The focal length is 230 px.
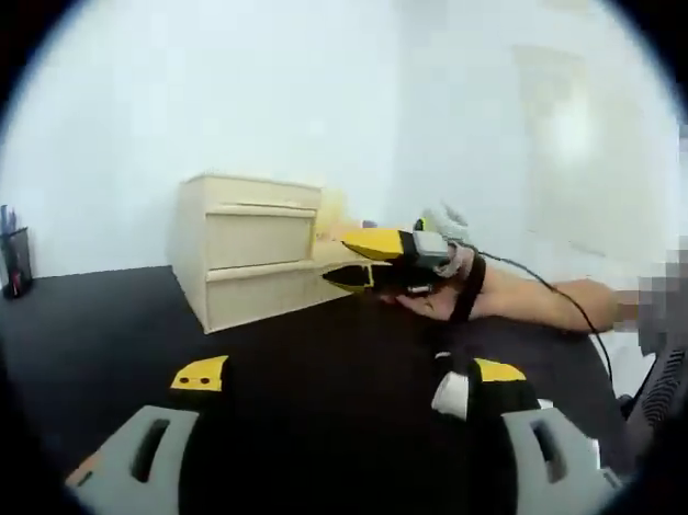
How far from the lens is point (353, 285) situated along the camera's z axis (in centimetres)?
24.2

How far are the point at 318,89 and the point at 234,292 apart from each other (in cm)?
59.5

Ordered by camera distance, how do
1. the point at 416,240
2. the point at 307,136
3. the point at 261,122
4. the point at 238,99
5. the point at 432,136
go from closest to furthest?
the point at 416,240, the point at 238,99, the point at 261,122, the point at 307,136, the point at 432,136

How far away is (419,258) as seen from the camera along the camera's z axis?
0.617 ft

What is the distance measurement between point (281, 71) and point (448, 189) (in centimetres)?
63.9

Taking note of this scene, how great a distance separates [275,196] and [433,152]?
28.41 inches

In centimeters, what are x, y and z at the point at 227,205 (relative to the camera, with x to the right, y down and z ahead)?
(-10.1, -4.5, 18.1)

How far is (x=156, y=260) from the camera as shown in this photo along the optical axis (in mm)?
337

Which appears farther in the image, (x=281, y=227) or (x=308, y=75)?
(x=308, y=75)

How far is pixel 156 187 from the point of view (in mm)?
306

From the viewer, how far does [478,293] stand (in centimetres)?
22.8

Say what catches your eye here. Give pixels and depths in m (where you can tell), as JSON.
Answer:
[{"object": "small wooden chest", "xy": [256, 247], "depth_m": 0.216}, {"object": "small white bottle", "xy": [450, 391], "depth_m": 0.118}, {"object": "black table", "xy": [101, 346]}]

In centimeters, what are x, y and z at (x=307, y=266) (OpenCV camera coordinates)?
(-4.2, 1.1, 27.0)

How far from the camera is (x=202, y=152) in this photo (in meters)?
0.359

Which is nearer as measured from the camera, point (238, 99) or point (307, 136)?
point (238, 99)

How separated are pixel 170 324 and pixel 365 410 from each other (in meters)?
0.202

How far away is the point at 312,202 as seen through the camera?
255mm

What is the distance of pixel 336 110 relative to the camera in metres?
0.586
